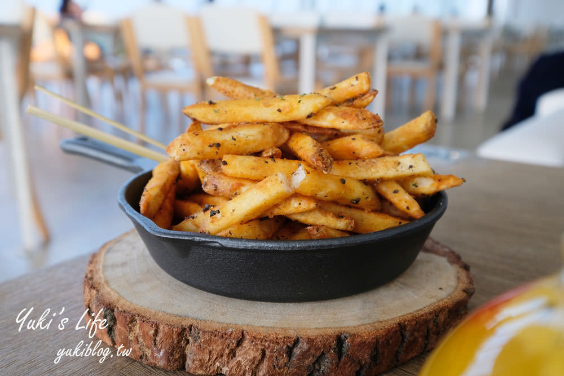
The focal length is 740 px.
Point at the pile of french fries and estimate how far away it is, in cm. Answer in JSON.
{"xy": [291, 165], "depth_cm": 37.1}
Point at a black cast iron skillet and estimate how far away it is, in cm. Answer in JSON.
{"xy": [269, 255], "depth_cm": 34.1}
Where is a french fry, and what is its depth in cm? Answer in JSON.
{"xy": [257, 109], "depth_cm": 37.3}
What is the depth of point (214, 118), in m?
0.378
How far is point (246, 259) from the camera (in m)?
0.346
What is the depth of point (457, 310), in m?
0.379
